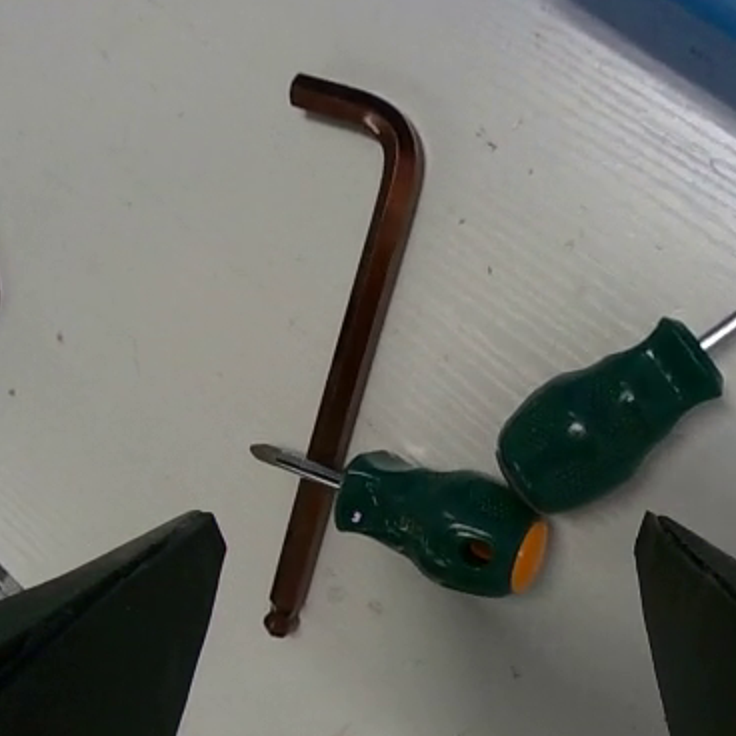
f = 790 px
Which appears later when sweeping across the photo from right to left, the screwdriver @ (577, 439) or the hex key @ (337, 103)? Format: JSON
Answer: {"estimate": "the hex key"}
Seen from the reverse side of a transparent slide of this photo, which side of the hex key @ (337, 103) is the screwdriver @ (577, 439) on: left or right? Format: JSON
Answer: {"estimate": "left"}
If this image loads line by line from the bottom up, which of the hex key @ (337, 103) or the screwdriver @ (577, 439) appears on screen first? Format: JSON
Answer: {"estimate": "the screwdriver"}
